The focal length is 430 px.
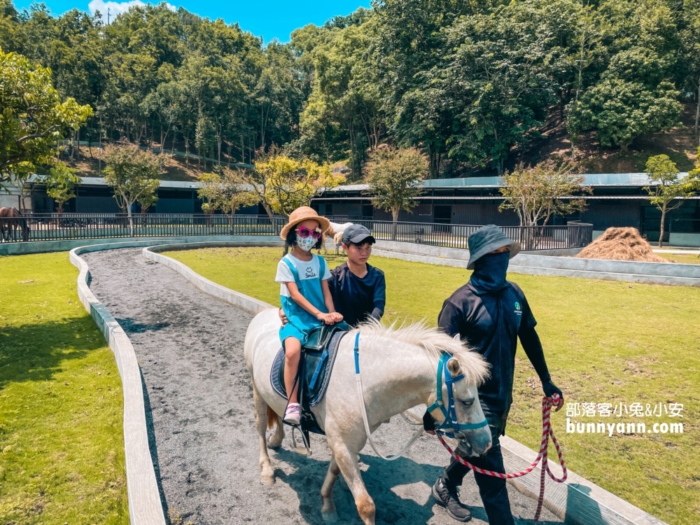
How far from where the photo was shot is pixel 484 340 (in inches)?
117

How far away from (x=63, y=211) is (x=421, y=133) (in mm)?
31603

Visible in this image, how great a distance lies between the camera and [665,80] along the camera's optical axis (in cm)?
3378

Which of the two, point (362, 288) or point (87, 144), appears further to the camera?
point (87, 144)

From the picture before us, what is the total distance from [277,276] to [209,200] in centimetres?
3308

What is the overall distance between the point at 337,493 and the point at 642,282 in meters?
14.0

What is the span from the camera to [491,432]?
2793mm

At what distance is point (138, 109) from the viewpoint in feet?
185

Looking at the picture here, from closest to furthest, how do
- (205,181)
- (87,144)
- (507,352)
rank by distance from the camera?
(507,352)
(205,181)
(87,144)

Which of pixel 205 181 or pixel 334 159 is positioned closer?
pixel 205 181

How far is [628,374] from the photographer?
6398mm

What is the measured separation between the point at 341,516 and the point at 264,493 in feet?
2.44

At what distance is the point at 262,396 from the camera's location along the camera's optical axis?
3914 millimetres

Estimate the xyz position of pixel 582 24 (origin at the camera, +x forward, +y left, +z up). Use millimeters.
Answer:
(35188, -18800, 19311)

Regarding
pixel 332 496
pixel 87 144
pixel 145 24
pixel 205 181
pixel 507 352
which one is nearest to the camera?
pixel 507 352

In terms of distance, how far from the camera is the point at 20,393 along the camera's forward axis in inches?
217

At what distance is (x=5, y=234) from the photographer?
65.6 ft

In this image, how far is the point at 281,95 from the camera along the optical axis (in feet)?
216

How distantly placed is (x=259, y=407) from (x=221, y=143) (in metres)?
68.1

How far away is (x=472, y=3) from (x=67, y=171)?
4387 centimetres

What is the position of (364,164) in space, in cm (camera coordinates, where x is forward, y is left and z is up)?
(5178, -171, 1173)

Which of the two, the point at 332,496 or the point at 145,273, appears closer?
the point at 332,496

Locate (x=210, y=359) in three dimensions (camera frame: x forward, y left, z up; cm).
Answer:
(723, 232, -161)
